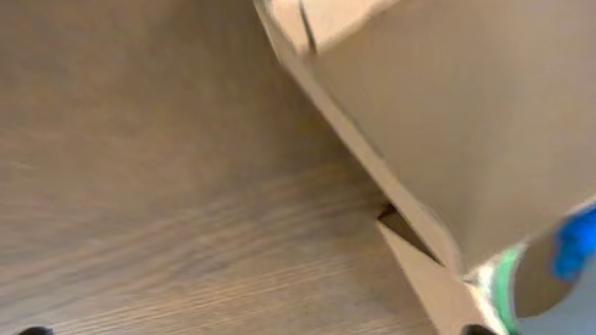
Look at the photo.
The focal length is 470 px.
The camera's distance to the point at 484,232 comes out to 16.5 cm.
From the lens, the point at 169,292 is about 24.9 cm away.
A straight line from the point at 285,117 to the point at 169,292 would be 11.5 cm long.
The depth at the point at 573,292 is 26.7 cm.
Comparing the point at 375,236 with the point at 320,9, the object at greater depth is the point at 375,236.
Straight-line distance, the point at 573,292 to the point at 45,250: 29.0 cm.
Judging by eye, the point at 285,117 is 24.7 cm from the camera.
